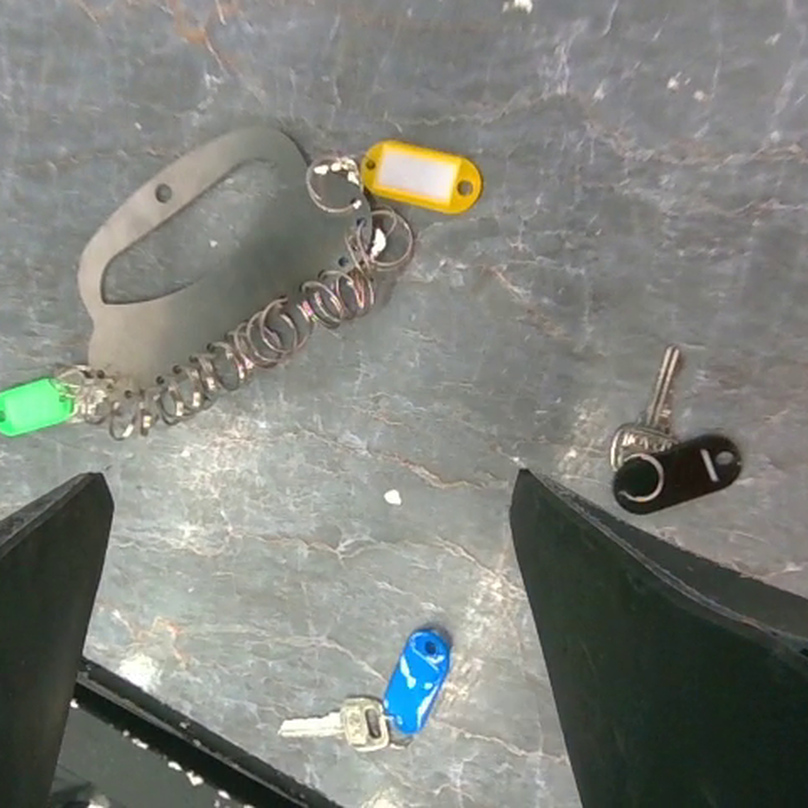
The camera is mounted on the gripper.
Along the camera's viewing axis, the blue key seen at <423, 665> is thirty-two centimetres out.
From the fingertips, the distance to the black-capped key seen at <665, 478> comes to nineteen centimetres.
With respect to the gripper tips, the lateral displacement of the yellow-capped key seen at <413, 175> is four centimetres to the right.
The side offset from the fingertips to the blue key seen at <423, 665> works out to five centimetres to the right.
